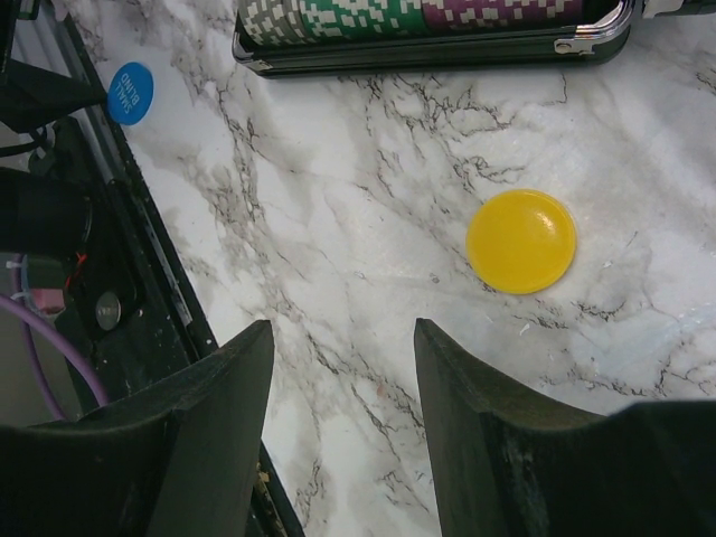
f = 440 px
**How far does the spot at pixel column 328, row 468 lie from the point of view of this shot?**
10 inches

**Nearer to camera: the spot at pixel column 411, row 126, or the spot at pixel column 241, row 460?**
the spot at pixel column 241, row 460

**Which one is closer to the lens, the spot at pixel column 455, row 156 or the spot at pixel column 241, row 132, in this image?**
the spot at pixel column 455, row 156

